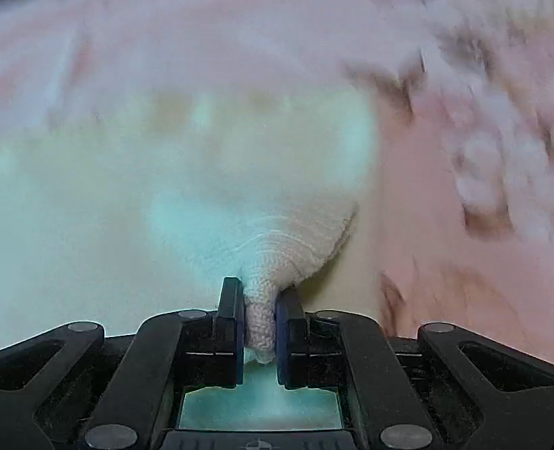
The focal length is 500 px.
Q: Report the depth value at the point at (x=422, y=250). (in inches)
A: 7.9
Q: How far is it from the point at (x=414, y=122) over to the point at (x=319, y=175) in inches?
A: 2.7
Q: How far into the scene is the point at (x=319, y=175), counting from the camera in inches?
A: 8.3
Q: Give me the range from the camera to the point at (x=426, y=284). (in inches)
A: 7.5
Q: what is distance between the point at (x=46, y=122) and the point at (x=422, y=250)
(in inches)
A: 9.0
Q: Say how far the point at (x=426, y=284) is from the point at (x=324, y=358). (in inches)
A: 4.2
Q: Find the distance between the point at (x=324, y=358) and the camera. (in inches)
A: 3.8
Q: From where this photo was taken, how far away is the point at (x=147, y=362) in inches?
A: 3.2
